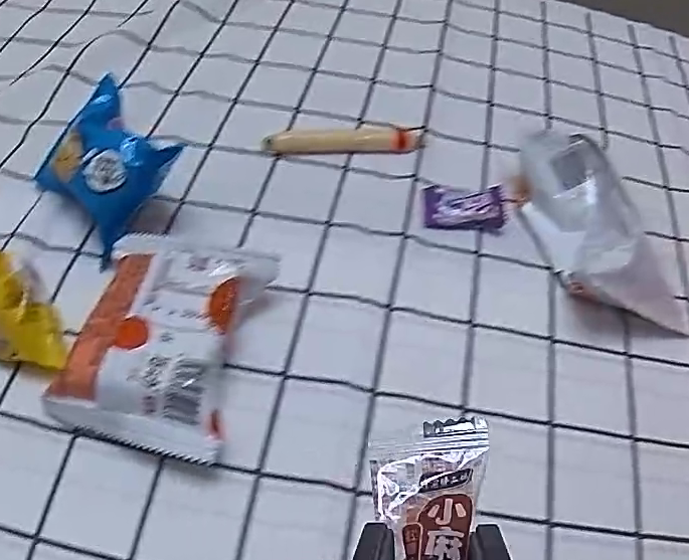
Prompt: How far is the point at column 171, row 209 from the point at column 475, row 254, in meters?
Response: 0.158

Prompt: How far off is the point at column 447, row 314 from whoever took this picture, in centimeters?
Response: 35.2

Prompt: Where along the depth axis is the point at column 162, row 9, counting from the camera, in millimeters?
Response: 512

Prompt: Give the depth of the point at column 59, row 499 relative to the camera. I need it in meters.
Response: 0.270

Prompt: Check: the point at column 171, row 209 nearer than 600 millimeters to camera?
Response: Yes.

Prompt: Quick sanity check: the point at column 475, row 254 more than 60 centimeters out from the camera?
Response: No.

